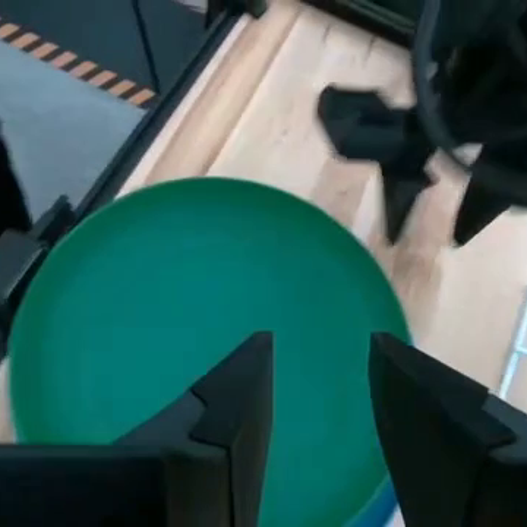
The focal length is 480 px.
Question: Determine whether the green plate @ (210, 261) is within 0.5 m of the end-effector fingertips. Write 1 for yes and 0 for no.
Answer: 1

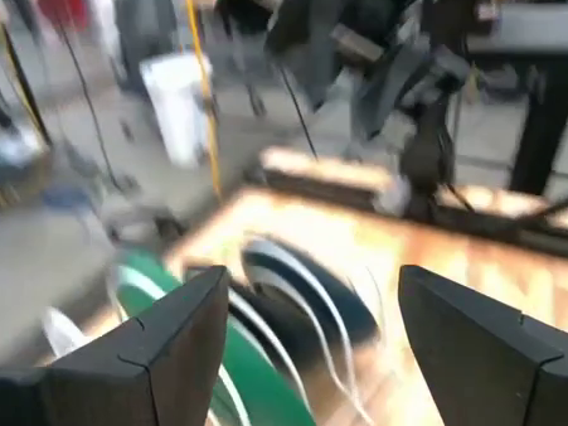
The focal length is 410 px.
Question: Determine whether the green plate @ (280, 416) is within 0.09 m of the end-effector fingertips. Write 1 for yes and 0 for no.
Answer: 0

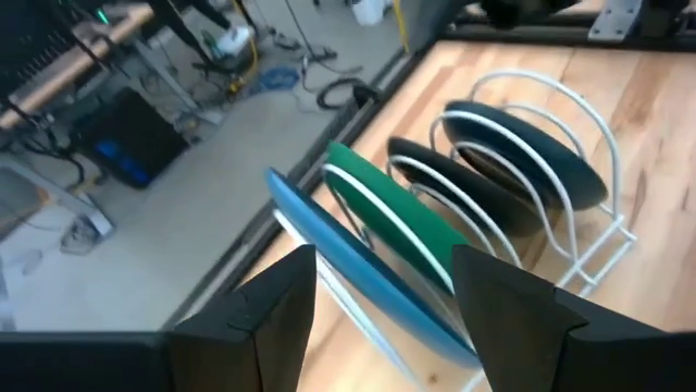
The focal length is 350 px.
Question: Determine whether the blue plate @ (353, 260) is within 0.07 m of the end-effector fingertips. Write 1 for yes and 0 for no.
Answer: 0

